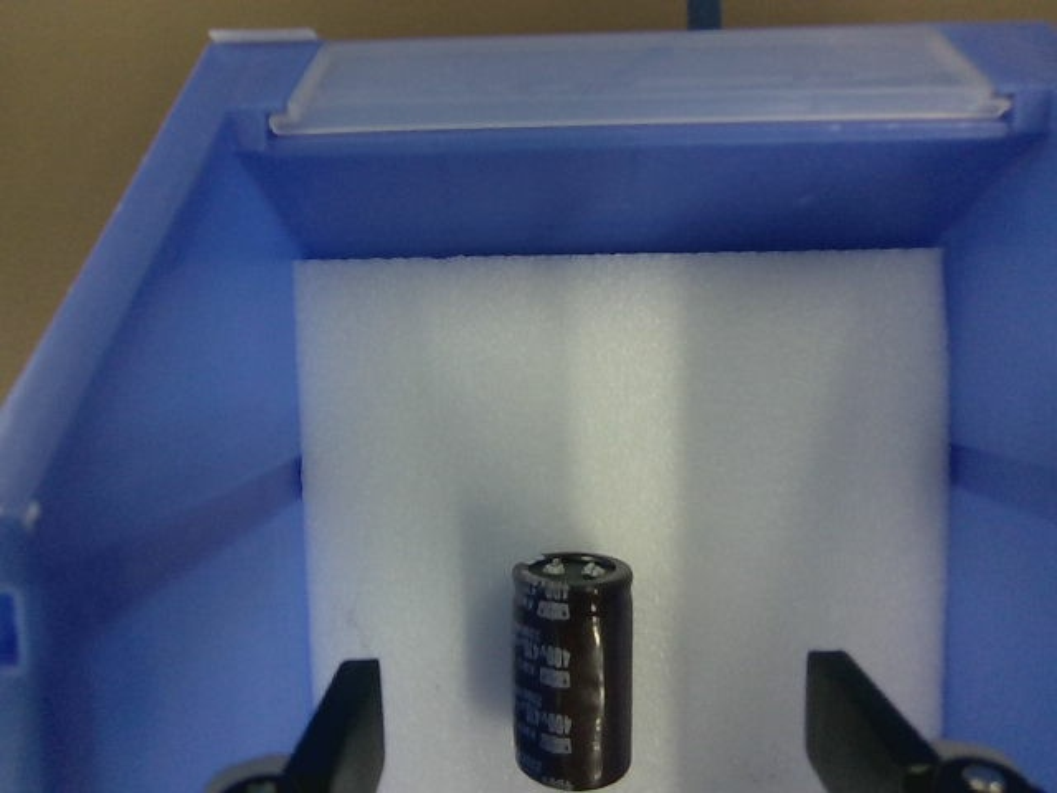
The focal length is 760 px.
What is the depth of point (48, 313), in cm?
23.2
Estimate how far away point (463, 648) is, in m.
0.230
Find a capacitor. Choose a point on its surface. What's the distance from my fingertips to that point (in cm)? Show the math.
Where the fingertips would meet: pixel (590, 678), depth ≈ 16.0 cm
Capacitor: pixel (570, 595), depth ≈ 19.6 cm
Ahead = object depth − fingertip depth = 19.6 − 16.0 = 3.6 cm
Right of the fingertips ≈ -0.3 cm
Down from the fingertips ≈ -0.8 cm
Straight-line distance = √(ahead² + right² + down²) = √(3.6² + (-0.3)² + (-0.8)²) = 3.7 cm
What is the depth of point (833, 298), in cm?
22.1
